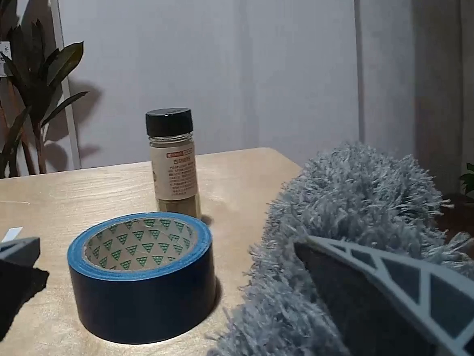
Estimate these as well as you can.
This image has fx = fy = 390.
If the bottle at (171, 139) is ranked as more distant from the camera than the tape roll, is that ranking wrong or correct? correct
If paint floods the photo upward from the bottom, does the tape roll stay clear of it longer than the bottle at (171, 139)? no
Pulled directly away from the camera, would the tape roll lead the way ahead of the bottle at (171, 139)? no
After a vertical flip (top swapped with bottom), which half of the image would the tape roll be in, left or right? left
